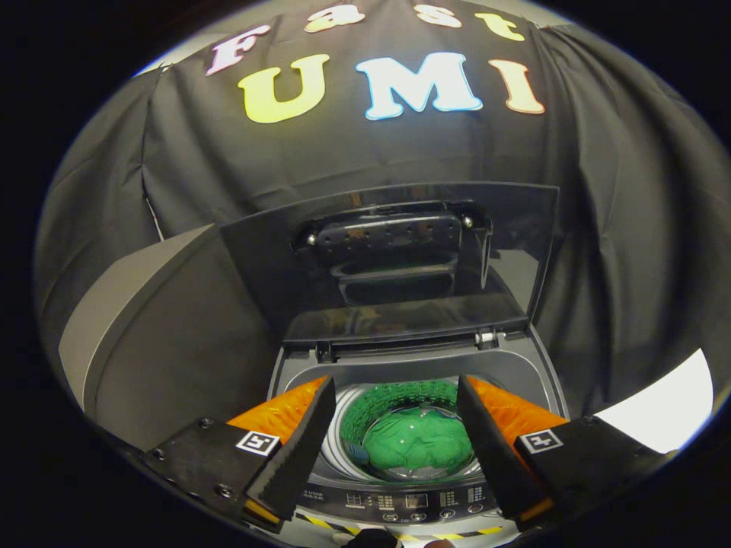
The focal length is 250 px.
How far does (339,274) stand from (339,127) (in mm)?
629

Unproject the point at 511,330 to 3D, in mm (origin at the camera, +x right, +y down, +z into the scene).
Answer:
(206, 93, 304)

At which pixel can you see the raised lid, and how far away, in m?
[394,259], 0.250 m

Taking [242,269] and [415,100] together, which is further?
[415,100]

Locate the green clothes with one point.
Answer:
(418,445)

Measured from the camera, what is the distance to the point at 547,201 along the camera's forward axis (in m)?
0.192

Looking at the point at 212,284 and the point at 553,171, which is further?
the point at 553,171

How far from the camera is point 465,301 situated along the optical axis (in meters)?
0.283

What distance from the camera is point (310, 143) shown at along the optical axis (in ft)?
2.200

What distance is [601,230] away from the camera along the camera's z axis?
50.3cm

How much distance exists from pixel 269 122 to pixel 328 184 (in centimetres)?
34.2

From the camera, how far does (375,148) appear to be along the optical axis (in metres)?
0.663

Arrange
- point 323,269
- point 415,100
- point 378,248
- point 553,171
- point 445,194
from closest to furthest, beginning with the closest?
point 445,194
point 378,248
point 323,269
point 415,100
point 553,171

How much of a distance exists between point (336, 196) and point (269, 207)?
674 mm

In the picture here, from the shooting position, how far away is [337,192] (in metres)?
0.753

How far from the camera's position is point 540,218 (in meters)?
0.206

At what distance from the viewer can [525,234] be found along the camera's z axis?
0.219m

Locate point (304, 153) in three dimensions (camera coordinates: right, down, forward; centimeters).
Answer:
(-20.7, -43.6, 69.0)

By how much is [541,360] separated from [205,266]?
439 mm
